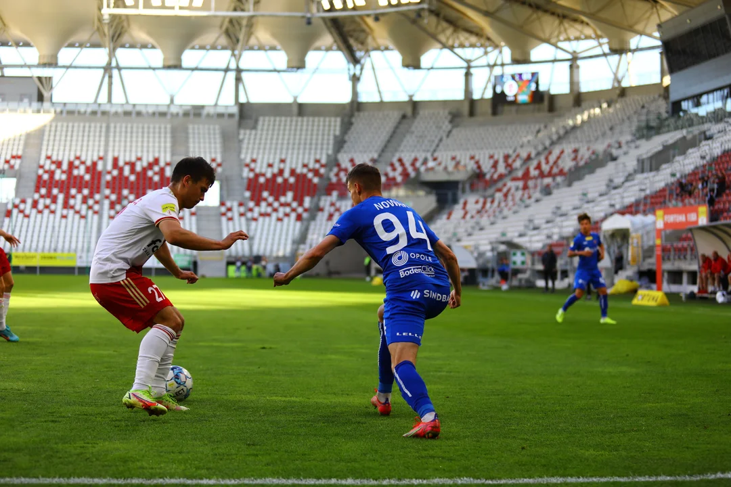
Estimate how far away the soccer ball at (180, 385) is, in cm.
690.2
